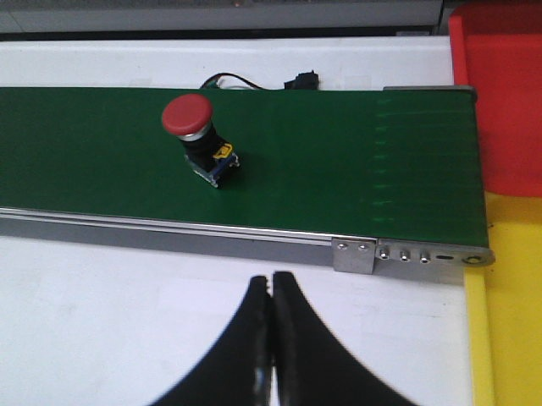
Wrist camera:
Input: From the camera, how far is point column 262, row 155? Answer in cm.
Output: About 36.5 centimeters
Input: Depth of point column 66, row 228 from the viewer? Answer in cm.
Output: About 44.5 centimeters
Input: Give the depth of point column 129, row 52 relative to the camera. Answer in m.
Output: About 0.577 meters
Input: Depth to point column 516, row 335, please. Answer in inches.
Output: About 12.7 inches
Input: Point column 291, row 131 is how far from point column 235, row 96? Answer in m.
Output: About 0.073 meters
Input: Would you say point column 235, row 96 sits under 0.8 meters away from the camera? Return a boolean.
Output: True
